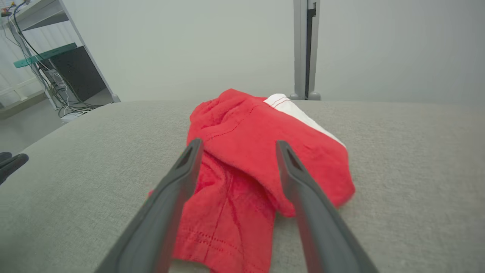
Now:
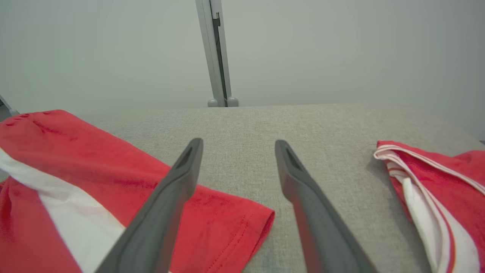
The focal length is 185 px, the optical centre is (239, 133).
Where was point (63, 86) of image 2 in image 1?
[158, 76]
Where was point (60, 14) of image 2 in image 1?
[164, 11]
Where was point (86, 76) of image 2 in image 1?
[179, 68]
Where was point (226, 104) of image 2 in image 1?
[306, 98]
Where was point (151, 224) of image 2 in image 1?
on the gripper
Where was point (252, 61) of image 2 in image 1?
[344, 54]
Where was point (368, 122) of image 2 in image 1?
out of view
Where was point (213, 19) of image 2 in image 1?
[309, 10]
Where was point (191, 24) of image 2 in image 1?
[285, 16]
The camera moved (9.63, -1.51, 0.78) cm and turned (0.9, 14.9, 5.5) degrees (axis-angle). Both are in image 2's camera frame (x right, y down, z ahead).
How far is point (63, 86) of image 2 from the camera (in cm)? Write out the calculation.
In image 1: (158, 76)
Lens distortion: too large to triangulate
Depth by eye ≈ 68.2 cm
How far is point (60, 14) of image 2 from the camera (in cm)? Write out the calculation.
In image 1: (164, 11)
Lens distortion: too large to triangulate
Depth by eye ≈ 53.2 cm
